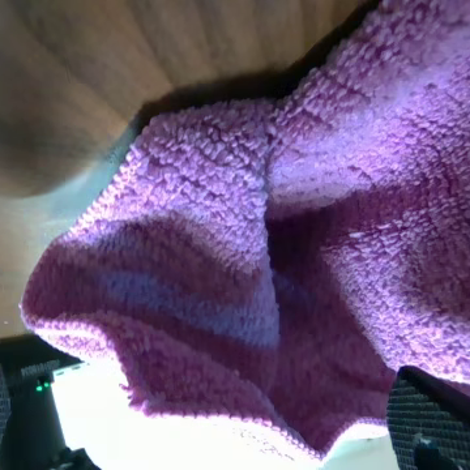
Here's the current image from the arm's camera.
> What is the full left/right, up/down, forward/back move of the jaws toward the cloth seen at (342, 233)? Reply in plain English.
Reaching the cloth seen at (342, 233) means the fingers travel 4.0 cm right, 2.4 cm up and 3.1 cm forward.
